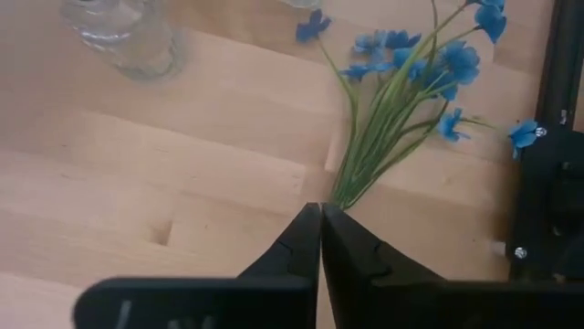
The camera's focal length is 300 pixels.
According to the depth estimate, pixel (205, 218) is 25 cm from the camera.
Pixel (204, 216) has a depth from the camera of 25 cm.
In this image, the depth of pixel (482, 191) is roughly 28 cm.
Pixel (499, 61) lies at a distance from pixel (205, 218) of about 32 cm.
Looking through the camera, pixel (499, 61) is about 29 cm away.
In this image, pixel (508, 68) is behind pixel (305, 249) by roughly 22 cm.
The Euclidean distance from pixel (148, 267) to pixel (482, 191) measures 31 cm.
